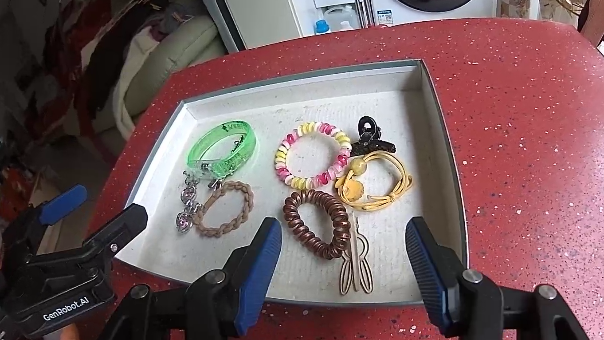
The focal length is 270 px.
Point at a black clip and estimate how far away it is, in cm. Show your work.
Position in the image: (372, 138)
Opposite edges: (370, 117), (373, 151)
Size in pixels = sqrt((373 - 370)^2 + (151 - 117)^2) = 34 px
Physical size ≈ 2.8 cm
Distance from the camera = focal length * physical size / size in pixels = 270 * 2.8 / 34 = 22.2 cm
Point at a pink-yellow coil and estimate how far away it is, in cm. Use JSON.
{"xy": [312, 156], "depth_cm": 23.6}
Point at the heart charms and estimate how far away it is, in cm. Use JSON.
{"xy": [186, 207], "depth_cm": 22.7}
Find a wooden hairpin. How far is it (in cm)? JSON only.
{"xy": [356, 269], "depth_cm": 16.6}
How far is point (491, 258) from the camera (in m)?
0.153
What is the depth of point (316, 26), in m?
1.152
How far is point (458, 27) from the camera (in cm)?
34.0
